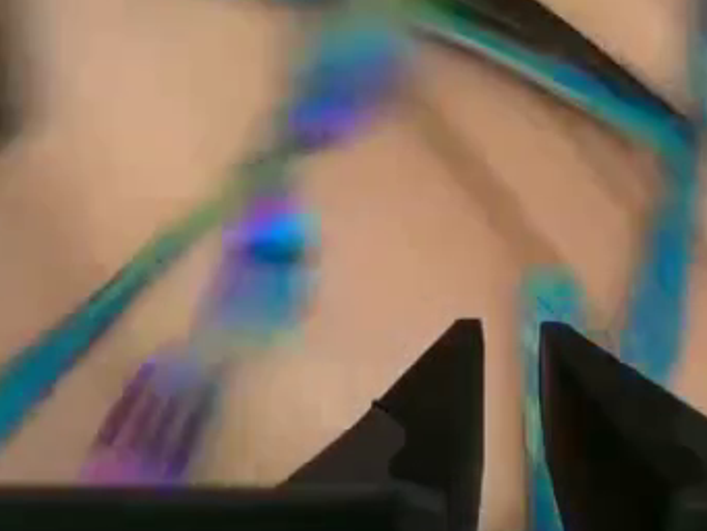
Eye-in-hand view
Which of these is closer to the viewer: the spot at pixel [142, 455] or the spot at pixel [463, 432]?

the spot at pixel [463, 432]

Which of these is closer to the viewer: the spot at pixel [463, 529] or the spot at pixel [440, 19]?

the spot at pixel [463, 529]

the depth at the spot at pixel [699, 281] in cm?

~20.3 centimeters

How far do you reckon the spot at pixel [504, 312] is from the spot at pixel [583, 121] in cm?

~7.1 centimeters

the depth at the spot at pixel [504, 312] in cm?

~20.1 centimeters

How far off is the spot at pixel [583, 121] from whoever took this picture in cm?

~21.7 centimeters

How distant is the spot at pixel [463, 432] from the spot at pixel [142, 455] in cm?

~14.2 centimeters

